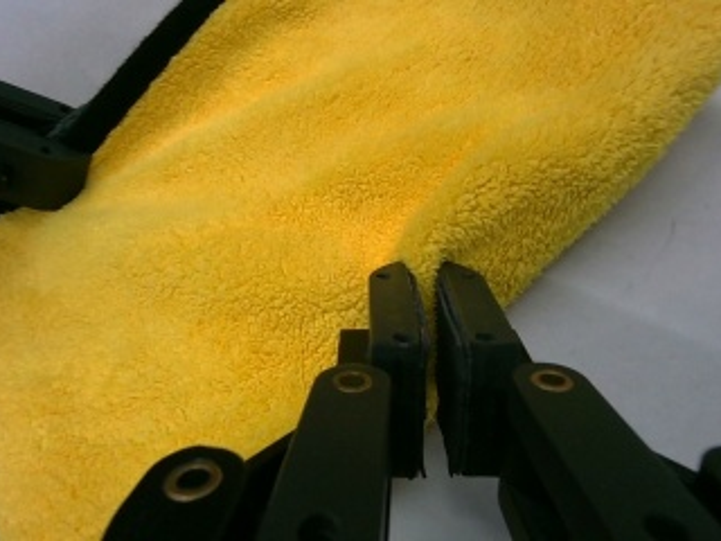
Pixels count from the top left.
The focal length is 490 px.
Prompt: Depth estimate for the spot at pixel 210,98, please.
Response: 165 millimetres

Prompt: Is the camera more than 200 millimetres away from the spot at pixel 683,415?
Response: no

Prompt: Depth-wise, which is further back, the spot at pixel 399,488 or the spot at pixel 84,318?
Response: the spot at pixel 84,318

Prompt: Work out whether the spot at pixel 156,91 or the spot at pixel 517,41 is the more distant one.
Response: the spot at pixel 156,91

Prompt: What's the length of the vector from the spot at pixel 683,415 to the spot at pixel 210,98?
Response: 160 millimetres

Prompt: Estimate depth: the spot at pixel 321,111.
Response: 145 millimetres

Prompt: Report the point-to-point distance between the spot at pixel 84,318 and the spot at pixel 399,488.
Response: 91 millimetres

